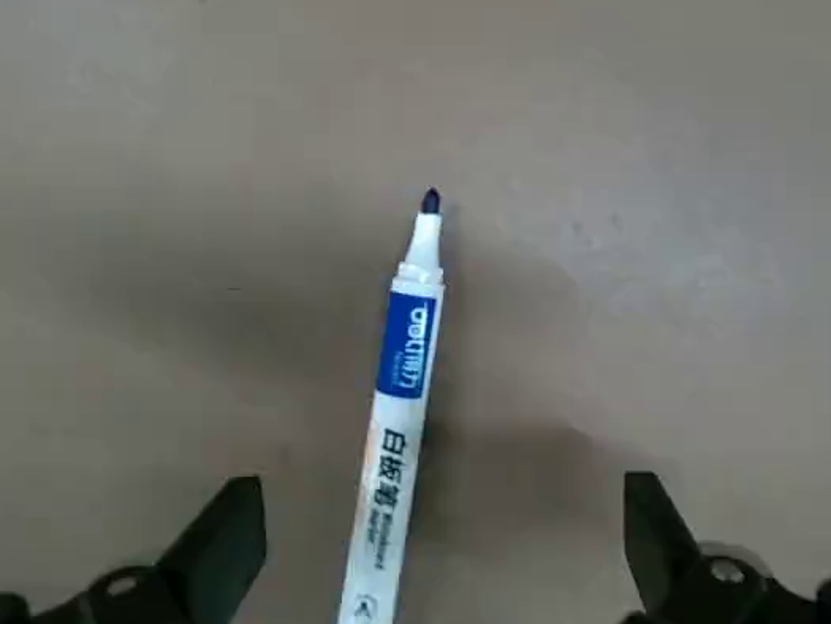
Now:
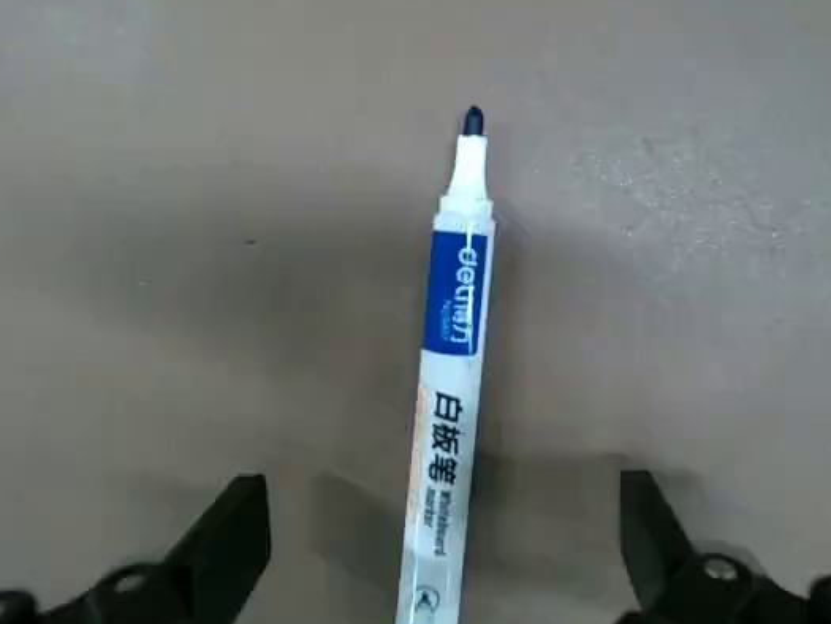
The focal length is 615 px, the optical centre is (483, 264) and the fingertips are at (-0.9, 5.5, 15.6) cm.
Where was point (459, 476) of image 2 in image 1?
[400, 500]
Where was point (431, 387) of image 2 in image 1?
[380, 423]
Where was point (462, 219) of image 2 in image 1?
[416, 284]
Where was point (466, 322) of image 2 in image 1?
[414, 370]
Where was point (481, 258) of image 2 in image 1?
[431, 317]
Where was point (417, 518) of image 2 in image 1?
[361, 534]
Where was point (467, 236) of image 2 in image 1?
[419, 299]
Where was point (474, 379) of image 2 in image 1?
[418, 417]
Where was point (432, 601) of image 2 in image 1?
[370, 609]
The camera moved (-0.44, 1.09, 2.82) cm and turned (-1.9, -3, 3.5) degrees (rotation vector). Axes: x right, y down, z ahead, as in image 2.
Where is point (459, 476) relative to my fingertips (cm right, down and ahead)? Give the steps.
Match in image 1: (400, 500)
Lens distortion: small
Without the rotation = (400, 500) rotated by (1.9, 3, -3.5) degrees = (447, 479)
Shift in x = 447 - 459 = -12 px
Pixels from centre = 447 - 483 = -36 px
Depth = (focal length * move right - pixels from centre * move ahead) / shift = (615 * (-0.44) - (-36) * 2.82) / (-12) = (-270.6 - (-101.52)) / (-12) = -169.08 / (-12) = 14.1 cm
Right of the camera = (x - centre x) * depth / focal length = (459 - 483) * 14.1 / 615 = -0.6 cm
Down from the camera = (y - centre y) * depth / focal length = (476 - 264) * 14.1 / 615 = 4.9 cm
Offset = (right, down, depth) - fingertips = (-0.6, 4.9, 14.1) - (-0.9, 5.5, 15.6) = (0.3, -0.6, -1.5) cm
Between the fingers? yes
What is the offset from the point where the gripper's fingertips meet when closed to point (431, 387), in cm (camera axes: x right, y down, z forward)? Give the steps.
Match in image 1: (380, 423)
Lens distortion: small
Without the rotation = (380, 423) rotated by (1.9, 3, -3.5) degrees = (423, 405)
Shift in y = 405 - 387 = 18 px
Pixels from centre = 405 - 264 = 141 px
Depth = (focal length * move down - pixels from centre * move ahead) / shift = (615 * 1.09 - 141 * 2.82) / 18 = (670.35 - 397.62) / 18 = 272.73 / 18 = 15.2 cm
Right of the camera = (x - centre x) * depth / focal length = (431 - 483) * 15.2 / 615 = -1.3 cm
Down from the camera = (y - centre y) * depth / focal length = (387 - 264) * 15.2 / 615 = 3.0 cm
Offset = (right, down, depth) - fingertips = (-1.3, 3.0, 15.2) - (-0.9, 5.5, 15.6) = (-0.4, -2.5, -0.4) cm
Between the fingers? no
